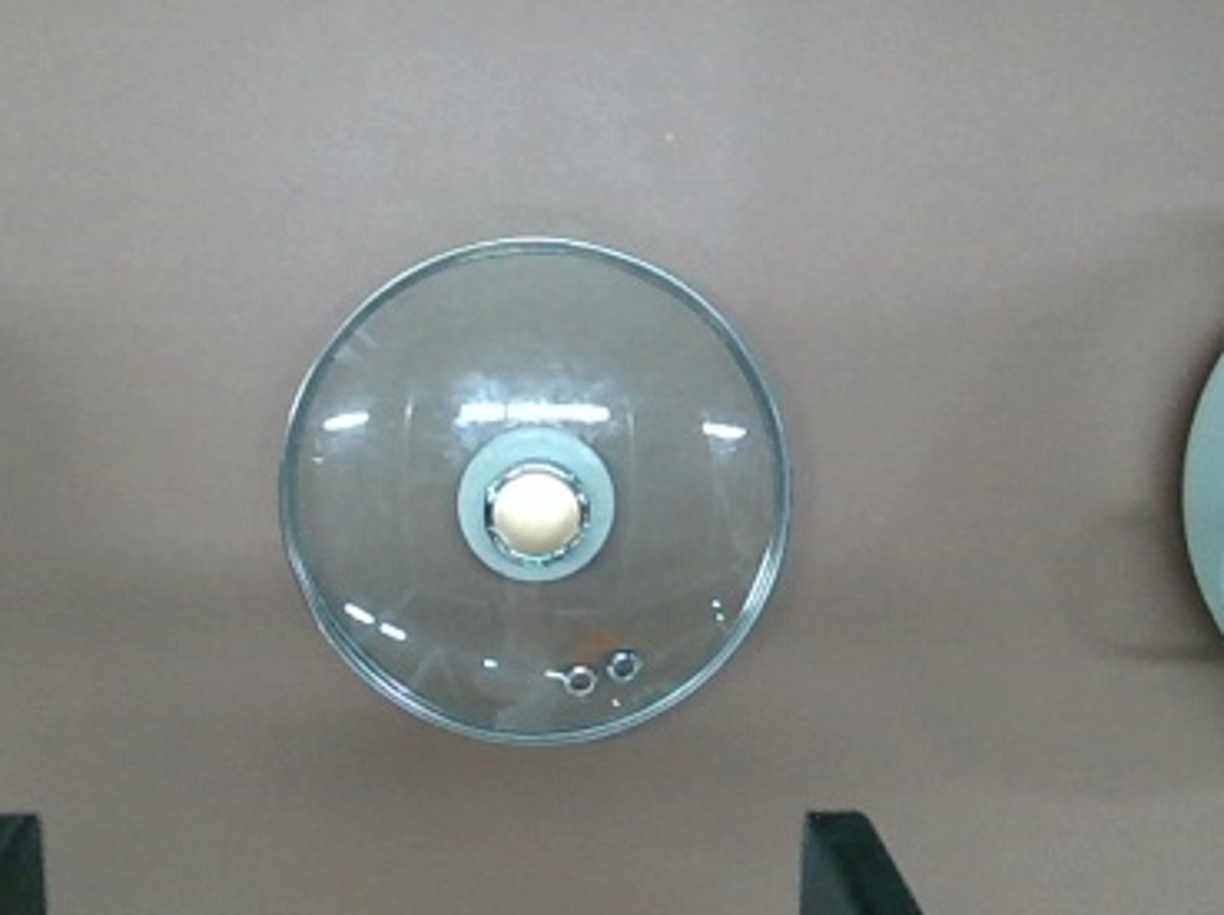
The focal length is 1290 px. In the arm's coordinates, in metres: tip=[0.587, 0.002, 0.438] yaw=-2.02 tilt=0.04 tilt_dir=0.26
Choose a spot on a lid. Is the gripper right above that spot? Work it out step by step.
Lid: pixel (539, 482)
Spot straight below the gripper: (511, 438)
Offset right in the image: about 0.012 m
Offset up in the image: about -0.016 m
Image right, in the arm's axes = (cos(yaw), sin(yaw)) = (cos(-2.02), sin(-2.02)) = (-0.434, -0.901)
Image up, in the arm's axes = (-sin(yaw), cos(yaw)) = (0.901, -0.434)
Move = offset right * image right + offset up * image up = 0.012 * (-0.434, -0.901) + (-0.016) * (0.901, -0.434) = (-0.020, -0.004) m
New position = tip + move = (0.587, 0.002) + (-0.020, -0.004) = (0.567, -0.002) m
Length of the move = sqrt((-0.020)^2 + (-0.004)^2) = 0.02040 m
Lined up (within 0.02 m)? 0.02040 >= 0.02, so no
